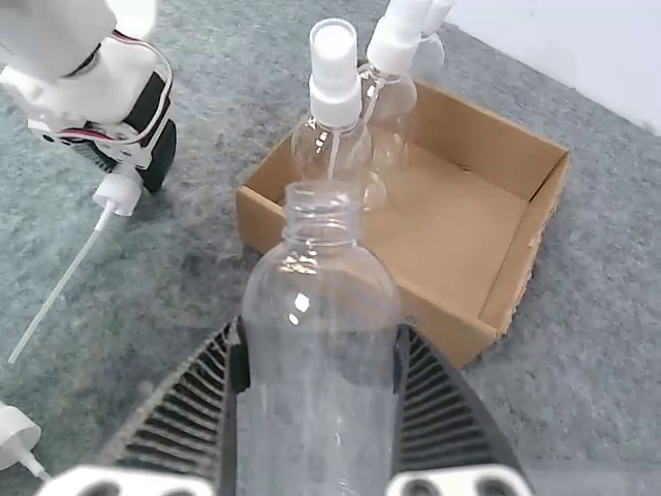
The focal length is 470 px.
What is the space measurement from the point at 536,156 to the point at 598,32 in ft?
0.527

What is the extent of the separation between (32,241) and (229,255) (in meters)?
0.117

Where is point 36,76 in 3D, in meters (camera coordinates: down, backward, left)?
(-0.072, -0.201, 0.123)

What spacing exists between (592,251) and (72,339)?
1.064 feet

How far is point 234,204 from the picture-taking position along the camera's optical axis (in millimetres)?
308

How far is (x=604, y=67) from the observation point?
0.388 m

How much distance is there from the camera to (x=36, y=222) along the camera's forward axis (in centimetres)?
29.0

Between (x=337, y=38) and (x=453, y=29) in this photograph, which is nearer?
(x=337, y=38)

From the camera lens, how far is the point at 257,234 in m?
0.276

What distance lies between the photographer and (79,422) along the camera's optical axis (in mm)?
234

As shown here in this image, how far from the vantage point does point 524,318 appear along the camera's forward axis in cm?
28.4

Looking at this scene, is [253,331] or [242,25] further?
[242,25]

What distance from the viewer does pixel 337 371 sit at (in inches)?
4.85

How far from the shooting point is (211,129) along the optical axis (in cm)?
34.1

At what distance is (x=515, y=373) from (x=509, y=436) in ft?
0.115

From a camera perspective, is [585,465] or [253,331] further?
[585,465]

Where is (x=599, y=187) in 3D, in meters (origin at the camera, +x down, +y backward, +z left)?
(-0.044, -0.348, -0.202)

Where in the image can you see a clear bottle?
(320, 310)
